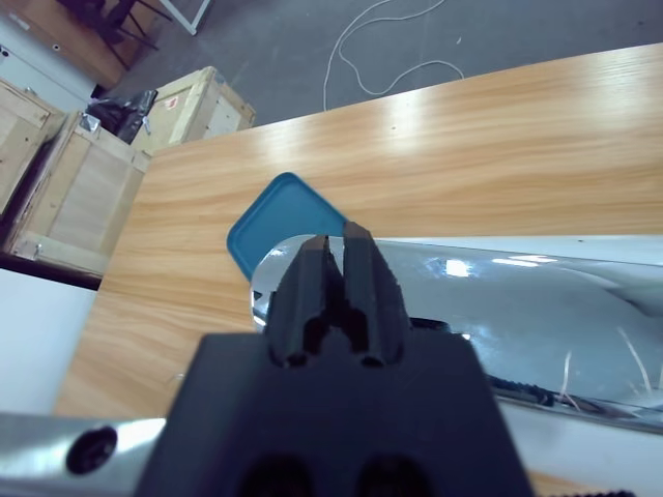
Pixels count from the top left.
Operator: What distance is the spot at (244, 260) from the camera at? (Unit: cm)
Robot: 46.2 centimeters or so.
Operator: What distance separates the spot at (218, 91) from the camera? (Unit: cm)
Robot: It's about 112.9 centimeters away.
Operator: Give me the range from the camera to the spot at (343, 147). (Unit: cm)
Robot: 44.5 centimeters from the camera.
